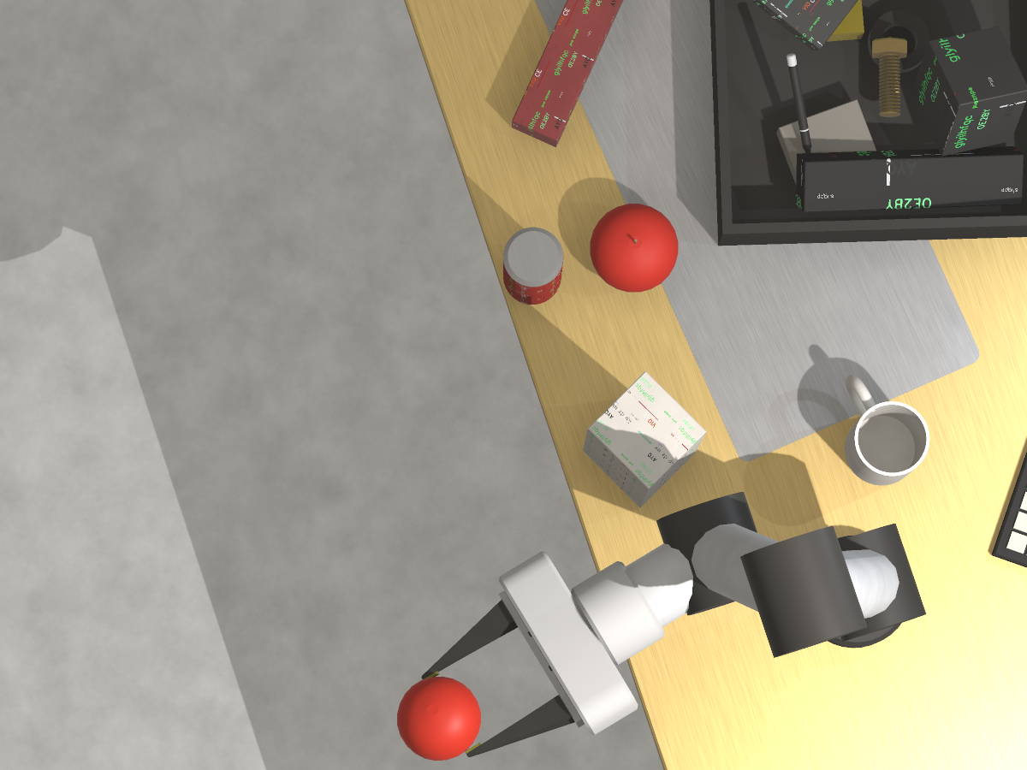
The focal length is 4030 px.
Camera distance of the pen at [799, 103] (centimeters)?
362
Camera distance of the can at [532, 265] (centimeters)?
354
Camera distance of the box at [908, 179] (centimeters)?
362
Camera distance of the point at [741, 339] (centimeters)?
367
